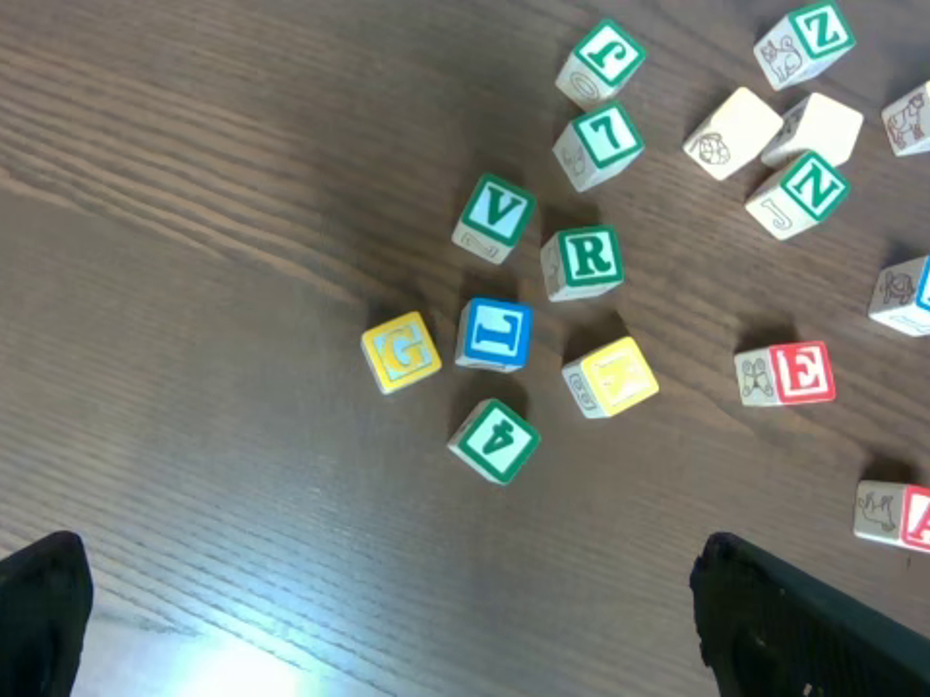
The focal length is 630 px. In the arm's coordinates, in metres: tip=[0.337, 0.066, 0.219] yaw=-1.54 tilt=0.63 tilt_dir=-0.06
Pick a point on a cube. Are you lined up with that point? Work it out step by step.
Cube: at (927, 291)
Going straight down, the gripper lands at: (353, 493)
Error right in the picture ≈ 0.289 m
Error up in the picture ≈ 0.103 m
Picture right, in the arm's axes = (cos(yaw), sin(yaw)) = (cos(-1.54), sin(-1.54)) = (0.031, -1.000)
Picture up, in the arm's axes = (-sin(yaw), cos(yaw)) = (1.000, 0.031)
Move = error right × picture right + error up × picture up = 0.289 × (0.031, -1.000) + 0.103 × (1.000, 0.031) = (0.112, -0.286) m
Goal = tip + move = (0.337, 0.066) + (0.112, -0.286) = (0.449, -0.220) m
Length of the move = √(0.112² + (-0.286)²) = 0.307 m
Lined up (within 0.02 m)? 0.307 ≥ 0.02, so no
